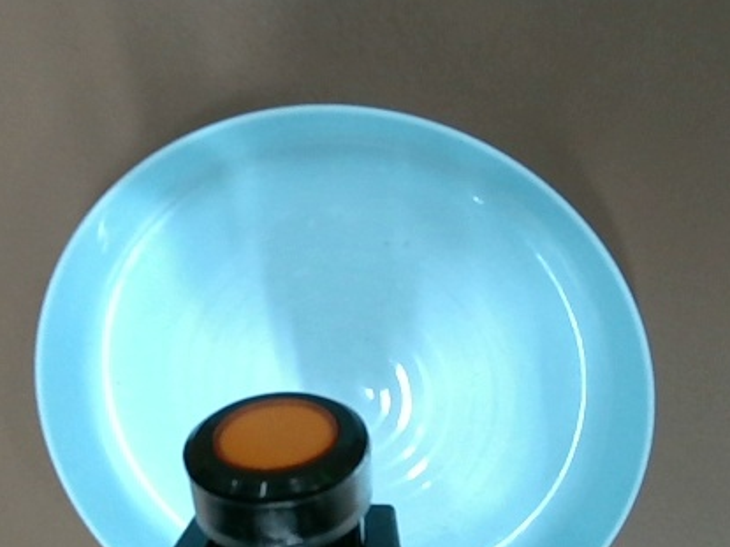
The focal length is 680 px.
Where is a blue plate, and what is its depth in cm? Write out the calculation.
Location: (363, 257)
Opposite edges: (43, 309), (653, 392)
Span in pixels = √((653 − 43)² + (392 − 309)²) = 616 px
Actual span ≈ 17.9 cm
Depth = focal length × actual span / span in pixels = 680 × 17.9 / 616 = 19.8 cm
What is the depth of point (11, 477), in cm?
25.0
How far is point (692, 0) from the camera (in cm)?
17.3
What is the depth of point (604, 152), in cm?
18.8
